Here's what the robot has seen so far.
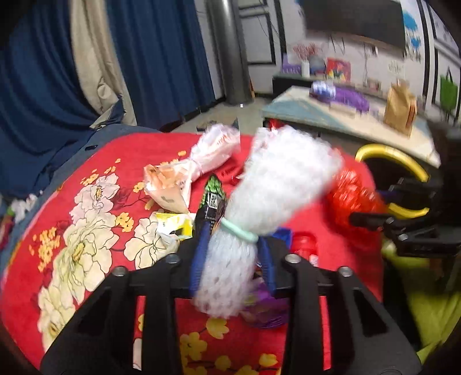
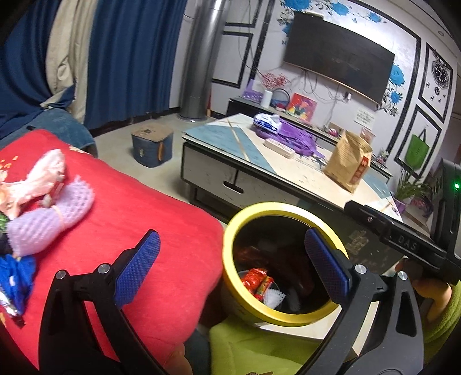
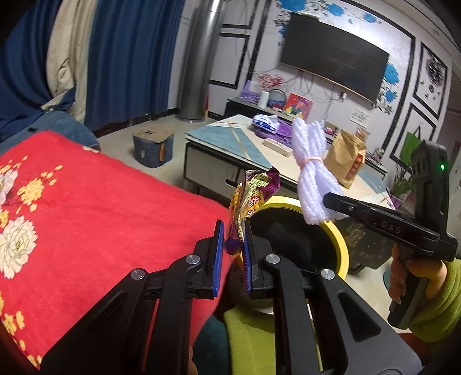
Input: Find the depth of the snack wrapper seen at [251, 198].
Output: 125 millimeters
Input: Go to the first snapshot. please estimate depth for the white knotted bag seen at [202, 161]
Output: 269 millimeters
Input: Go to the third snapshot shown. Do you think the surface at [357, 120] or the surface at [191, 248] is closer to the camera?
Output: The surface at [191, 248]
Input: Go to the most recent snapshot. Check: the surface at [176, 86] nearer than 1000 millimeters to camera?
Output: No
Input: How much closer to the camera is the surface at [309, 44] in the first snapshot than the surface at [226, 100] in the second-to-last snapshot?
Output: 784 millimeters
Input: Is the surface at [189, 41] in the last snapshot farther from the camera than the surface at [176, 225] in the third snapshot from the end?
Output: Yes
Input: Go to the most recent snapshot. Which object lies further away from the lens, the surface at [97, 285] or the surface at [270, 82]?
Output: The surface at [270, 82]
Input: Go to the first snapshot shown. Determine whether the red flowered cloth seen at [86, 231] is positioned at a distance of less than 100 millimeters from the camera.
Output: No
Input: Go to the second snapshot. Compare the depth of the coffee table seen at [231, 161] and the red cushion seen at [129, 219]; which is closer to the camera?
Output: The red cushion
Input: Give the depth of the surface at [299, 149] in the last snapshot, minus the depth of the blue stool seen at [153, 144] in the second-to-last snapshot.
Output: -920 millimeters
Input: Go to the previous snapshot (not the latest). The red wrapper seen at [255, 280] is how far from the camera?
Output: 452 millimeters
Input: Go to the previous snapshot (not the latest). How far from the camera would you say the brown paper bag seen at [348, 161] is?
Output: 661 millimeters
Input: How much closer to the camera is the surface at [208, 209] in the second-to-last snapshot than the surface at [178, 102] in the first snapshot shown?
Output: 840 millimeters
